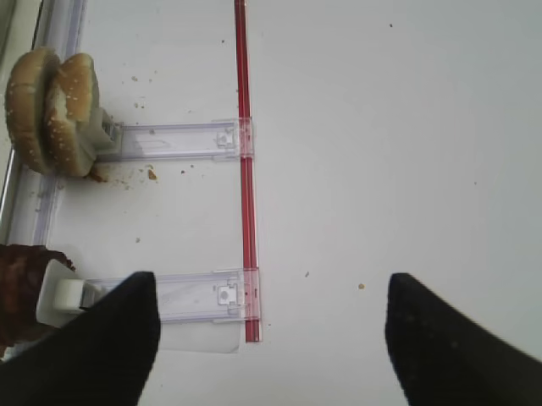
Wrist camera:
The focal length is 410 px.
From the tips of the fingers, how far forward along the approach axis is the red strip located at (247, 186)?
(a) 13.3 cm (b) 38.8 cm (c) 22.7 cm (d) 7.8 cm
c
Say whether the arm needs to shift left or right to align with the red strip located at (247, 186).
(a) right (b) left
b
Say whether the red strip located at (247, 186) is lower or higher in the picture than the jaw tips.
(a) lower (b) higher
b
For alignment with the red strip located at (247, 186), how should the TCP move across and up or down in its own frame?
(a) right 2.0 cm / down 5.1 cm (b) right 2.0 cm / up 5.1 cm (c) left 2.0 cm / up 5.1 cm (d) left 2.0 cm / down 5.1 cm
d
